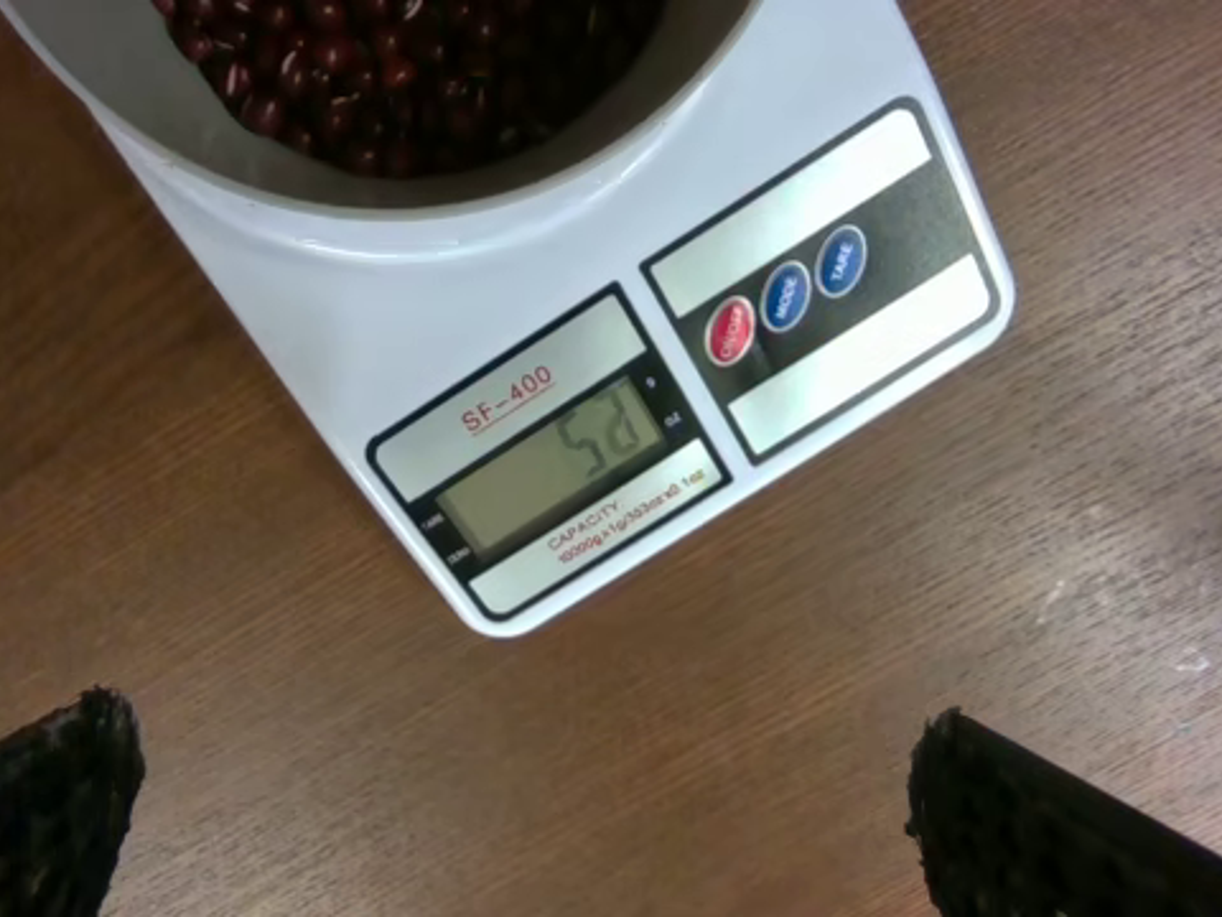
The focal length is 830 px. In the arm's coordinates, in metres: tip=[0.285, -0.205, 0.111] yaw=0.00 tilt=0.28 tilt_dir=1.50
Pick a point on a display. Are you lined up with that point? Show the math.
Display: pixel (581, 472)
Going straight down, the gripper lands at: (528, 527)
Offset right in the picture ~ 0.012 m
Offset up in the picture ~ 0.014 m
Picture right, in the arm's axes = (cos(yaw), sin(yaw)) = (cos(0.00), sin(0.00)) = (1.000, 0.000)
Picture up, in the arm's axes = (-sin(yaw), cos(yaw)) = (0.000, 1.000)
Move = offset right * picture right + offset up * picture up = 0.012 * (1.000, 0.000) + 0.014 * (0.000, 1.000) = (0.012, 0.014) m
Goal = tip + move = (0.285, -0.205) + (0.012, 0.014) = (0.297, -0.191) m
Distance to move = sqrt(0.012**2 + 0.014**2) = 0.018 m
Lined up (within 0.02 m)? 0.018 < 0.02, so yes
